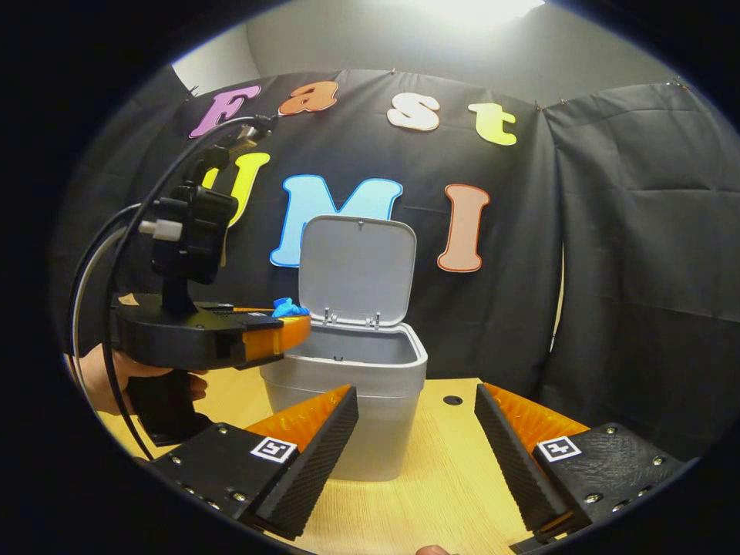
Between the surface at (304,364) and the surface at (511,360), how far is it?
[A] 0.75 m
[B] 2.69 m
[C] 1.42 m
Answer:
A
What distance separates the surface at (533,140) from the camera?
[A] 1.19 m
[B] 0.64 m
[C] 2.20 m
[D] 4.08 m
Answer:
B
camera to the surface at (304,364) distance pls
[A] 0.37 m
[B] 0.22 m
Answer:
B
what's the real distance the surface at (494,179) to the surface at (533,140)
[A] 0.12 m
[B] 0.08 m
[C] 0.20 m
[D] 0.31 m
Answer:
D
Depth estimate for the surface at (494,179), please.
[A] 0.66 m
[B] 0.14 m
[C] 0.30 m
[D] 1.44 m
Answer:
A
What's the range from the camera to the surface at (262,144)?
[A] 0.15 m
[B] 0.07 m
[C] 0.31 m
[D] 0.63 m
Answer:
D
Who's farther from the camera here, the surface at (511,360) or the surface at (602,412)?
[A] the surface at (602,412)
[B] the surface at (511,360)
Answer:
B
